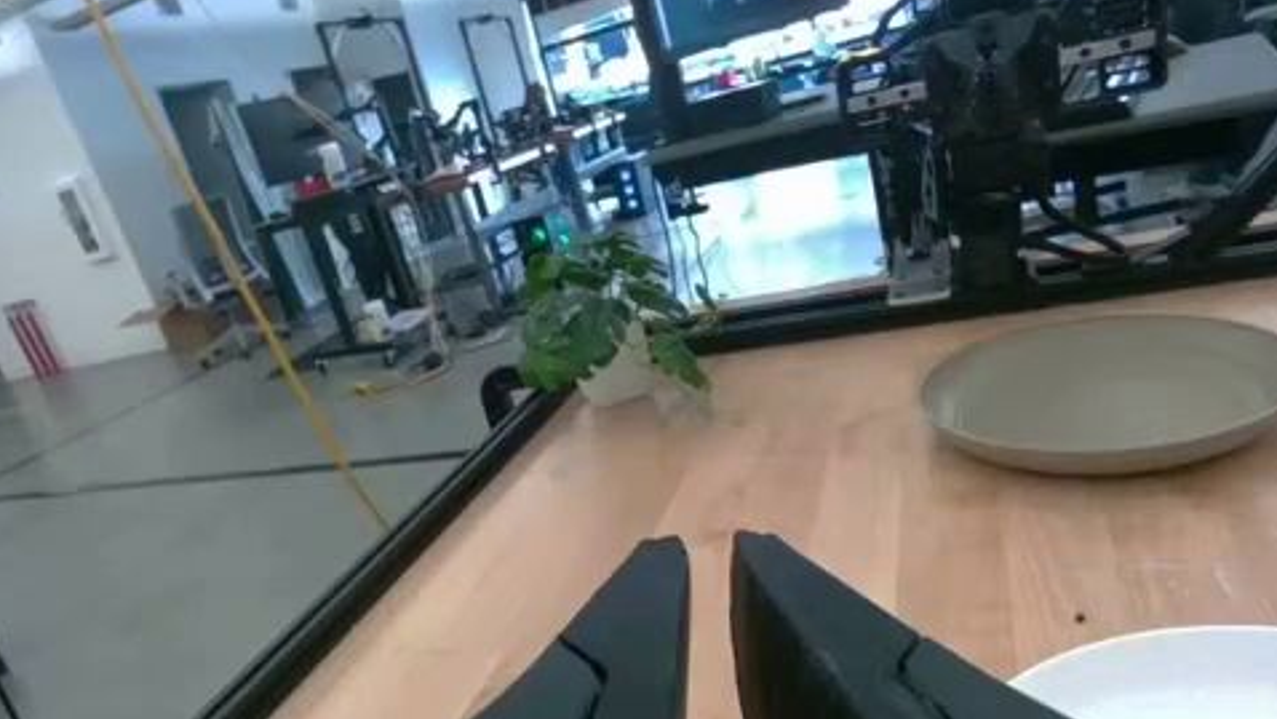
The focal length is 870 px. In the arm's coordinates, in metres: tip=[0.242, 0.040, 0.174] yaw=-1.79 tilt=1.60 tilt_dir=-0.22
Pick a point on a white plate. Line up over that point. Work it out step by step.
White plate: at (1203, 680)
Where the gripper would land: below the image
Offset right in the image ≈ 0.154 m
Offset up in the image ≈ 0.154 m
Image right, in the arm's axes = (cos(yaw), sin(yaw)) = (cos(-1.79), sin(-1.79)) = (-0.217, -0.976)
Image up, in the arm's axes = (-sin(yaw), cos(yaw)) = (0.976, -0.217)
Move = offset right × image right + offset up × image up = 0.154 × (-0.217, -0.976) + 0.154 × (0.976, -0.217) = (0.117, -0.184) m
Goal = tip + move = (0.242, 0.040) + (0.117, -0.184) = (0.359, -0.144) m
Length of the move = √(0.117² + (-0.184)²) = 0.218 m
Lined up before the move (within 0.02 m)? 0.218 ≥ 0.02, so no
